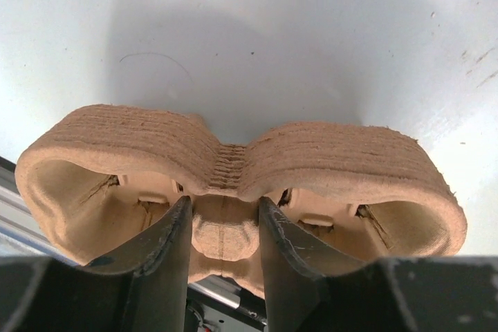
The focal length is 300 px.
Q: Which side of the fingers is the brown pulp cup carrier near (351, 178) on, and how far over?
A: right: 4.9 centimeters
